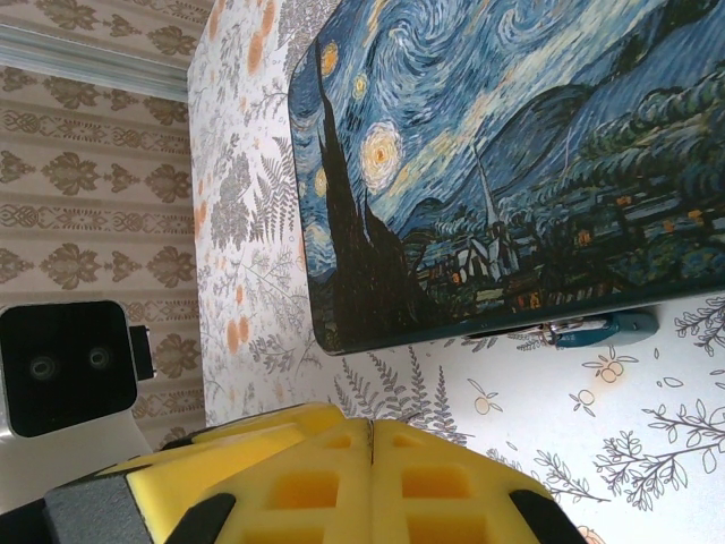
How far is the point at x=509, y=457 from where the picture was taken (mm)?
Its depth is about 192 mm.
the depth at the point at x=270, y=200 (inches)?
16.3 in.
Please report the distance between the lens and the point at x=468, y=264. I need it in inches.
I'd estimate 4.4 in.
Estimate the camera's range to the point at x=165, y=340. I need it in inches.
The point at x=165, y=340 sits about 26.9 in away.
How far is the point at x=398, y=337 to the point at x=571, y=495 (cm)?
Somewhere around 10.0 cm.
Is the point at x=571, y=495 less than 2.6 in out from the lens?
No.
